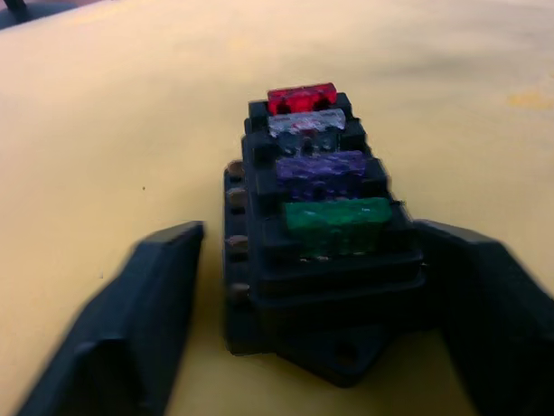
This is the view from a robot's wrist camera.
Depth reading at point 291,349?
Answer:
Close to 7.6 centimetres.
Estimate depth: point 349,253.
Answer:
Maybe 7.5 centimetres.
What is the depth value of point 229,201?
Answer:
Roughly 10.6 centimetres.
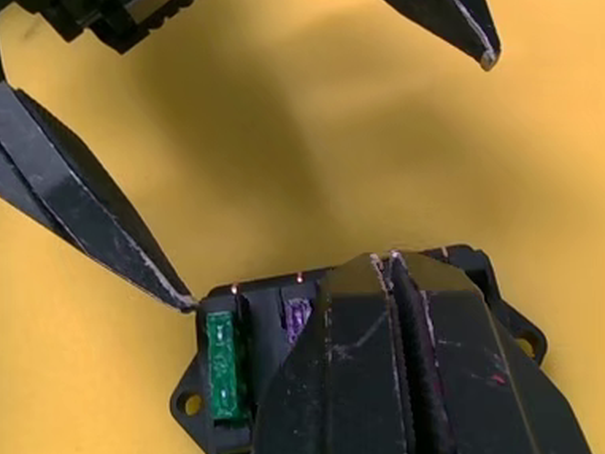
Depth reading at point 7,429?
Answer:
Close to 14.0 centimetres.
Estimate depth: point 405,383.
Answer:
Maybe 6.5 centimetres.
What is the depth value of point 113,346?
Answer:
Roughly 14.6 centimetres.
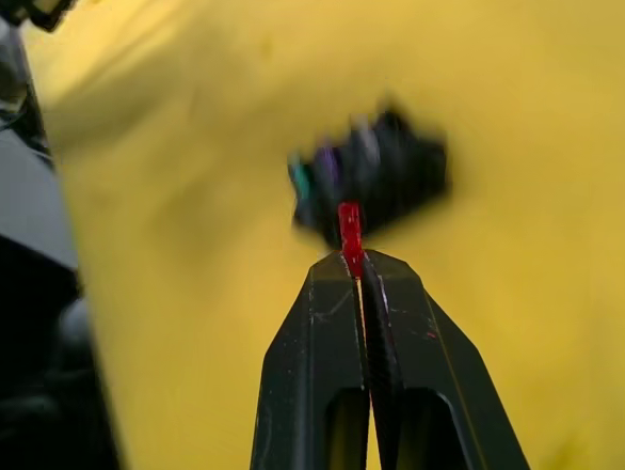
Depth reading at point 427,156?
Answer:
Close to 17.1 centimetres.
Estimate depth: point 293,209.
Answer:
Maybe 21.7 centimetres.
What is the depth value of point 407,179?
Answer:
Roughly 17.4 centimetres.
